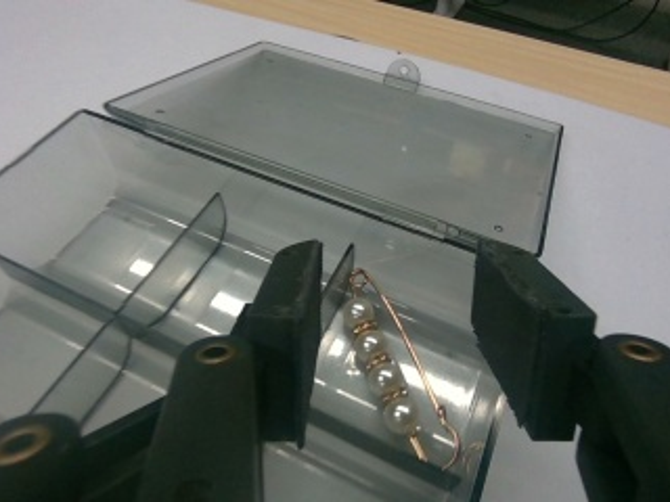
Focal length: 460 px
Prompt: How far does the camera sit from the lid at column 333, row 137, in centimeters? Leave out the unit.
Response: 23.3

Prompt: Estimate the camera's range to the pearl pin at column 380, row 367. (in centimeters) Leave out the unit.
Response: 16.1

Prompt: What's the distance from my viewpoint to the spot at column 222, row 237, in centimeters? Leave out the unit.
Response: 19.6

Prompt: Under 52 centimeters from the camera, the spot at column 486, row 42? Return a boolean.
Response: True

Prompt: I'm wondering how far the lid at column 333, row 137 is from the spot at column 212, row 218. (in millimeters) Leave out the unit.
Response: 81

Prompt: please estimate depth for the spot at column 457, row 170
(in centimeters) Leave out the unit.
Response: 21.9

